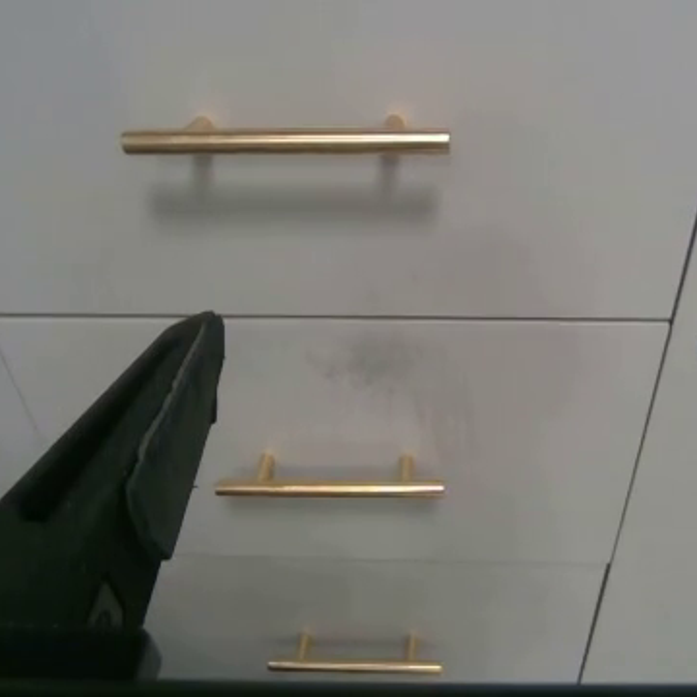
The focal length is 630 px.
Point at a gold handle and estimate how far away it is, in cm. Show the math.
Pixel: (198, 138)
Edge pixels: (122, 135), (448, 135)
Size in pixels = 448 - 122 = 326 px
True size ≈ 15.3 cm
Depth = focal length · true size / size in pixels = 630 · 15.3 / 326 = 29.6 cm
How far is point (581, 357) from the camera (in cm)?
40.2
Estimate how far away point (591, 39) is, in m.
0.296
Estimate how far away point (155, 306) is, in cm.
38.1
